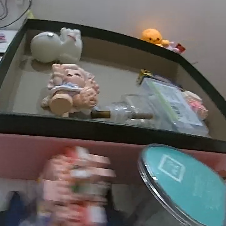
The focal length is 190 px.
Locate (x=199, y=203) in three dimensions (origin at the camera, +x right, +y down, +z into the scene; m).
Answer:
(0.052, 0.046, 0.091)

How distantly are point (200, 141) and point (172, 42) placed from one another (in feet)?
4.515

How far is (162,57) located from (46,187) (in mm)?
320

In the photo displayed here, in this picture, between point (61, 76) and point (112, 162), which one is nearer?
point (112, 162)

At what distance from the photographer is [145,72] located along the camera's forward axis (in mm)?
288

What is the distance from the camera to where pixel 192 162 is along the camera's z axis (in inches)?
4.63

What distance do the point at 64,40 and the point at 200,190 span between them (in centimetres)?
23.1

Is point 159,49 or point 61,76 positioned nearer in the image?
point 61,76

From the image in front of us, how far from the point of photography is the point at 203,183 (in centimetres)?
10.5

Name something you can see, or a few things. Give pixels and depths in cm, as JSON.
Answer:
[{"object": "pink box", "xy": [10, 156], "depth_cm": 10.0}, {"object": "teal lid", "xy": [185, 187], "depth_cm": 9.7}]

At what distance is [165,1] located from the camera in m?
1.145

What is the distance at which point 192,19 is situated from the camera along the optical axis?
1.229m

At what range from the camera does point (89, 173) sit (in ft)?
0.302

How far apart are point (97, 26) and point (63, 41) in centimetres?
108.5

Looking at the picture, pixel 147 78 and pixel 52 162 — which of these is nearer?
pixel 52 162

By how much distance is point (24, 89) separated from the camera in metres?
0.194

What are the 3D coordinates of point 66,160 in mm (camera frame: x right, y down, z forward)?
(-25, 25, 99)

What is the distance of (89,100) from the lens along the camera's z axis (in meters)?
0.151
